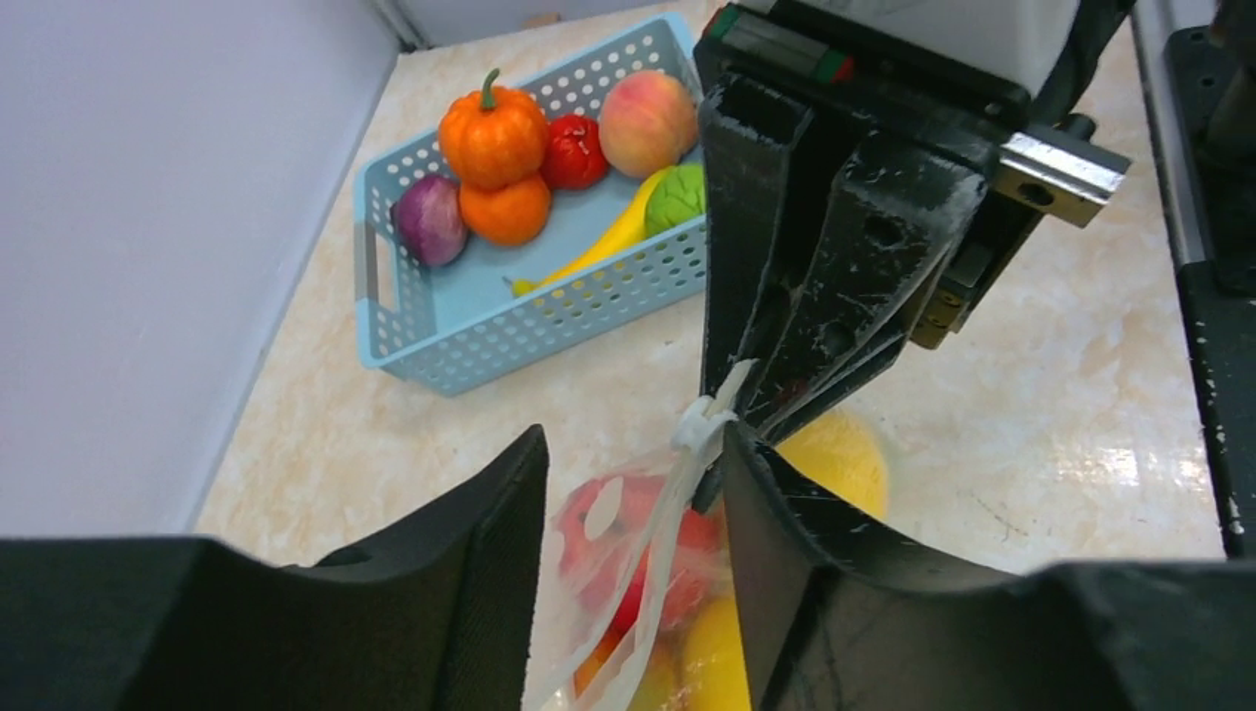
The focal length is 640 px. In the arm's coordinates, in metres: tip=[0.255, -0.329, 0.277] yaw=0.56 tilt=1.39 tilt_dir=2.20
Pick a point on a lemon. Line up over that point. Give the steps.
Lemon: pixel (830, 451)
Going straight down, the gripper lands at: (681, 480)
Error right in the image ≈ 0.032 m
Error up in the image ≈ 0.045 m
Image right, in the arm's axes = (cos(yaw), sin(yaw)) = (cos(0.56), sin(0.56)) = (0.847, 0.531)
Image up, in the arm's axes = (-sin(yaw), cos(yaw)) = (-0.531, 0.847)
Move = error right × image right + error up × image up = 0.032 × (0.847, 0.531) + 0.045 × (-0.531, 0.847) = (0.003, 0.055) m
Target = tip + move = (0.255, -0.329) + (0.003, 0.055) = (0.258, -0.274) m
Distance to move = √(0.003² + 0.055²) = 0.055 m
Lined up before the move (within 0.02 m)? 0.055 ≥ 0.02, so no
